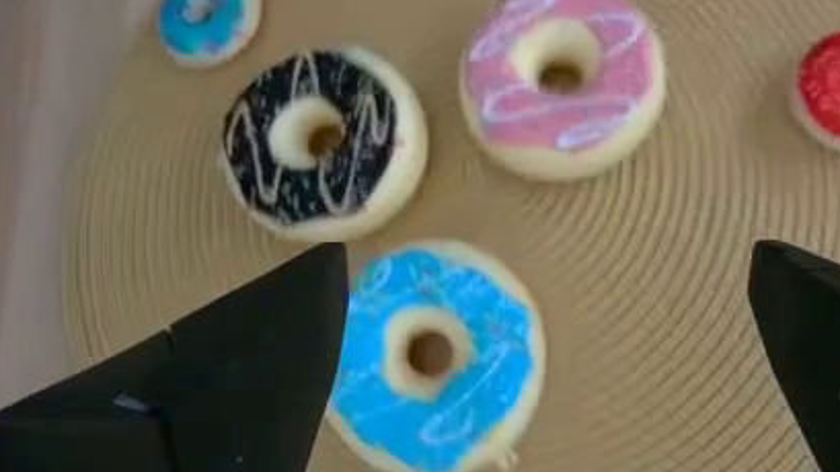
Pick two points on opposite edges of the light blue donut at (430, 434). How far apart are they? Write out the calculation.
Real size ≈ 6.5 cm
Edges: (384, 450), (474, 270)
Apparent size = √((474 - 384)² + (450 - 270)²) = 201 px
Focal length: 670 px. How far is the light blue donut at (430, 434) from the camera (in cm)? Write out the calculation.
Distance = focal length · real size / apparent size = 670 · 6.5 / 201 = 21.7 cm
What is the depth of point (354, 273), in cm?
26.4
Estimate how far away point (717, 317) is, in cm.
24.3
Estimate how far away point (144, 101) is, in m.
0.303
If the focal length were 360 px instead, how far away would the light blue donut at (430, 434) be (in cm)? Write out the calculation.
Distance = focal length · real size / apparent size = 360 · 6.5 / 201 = 11.6 cm
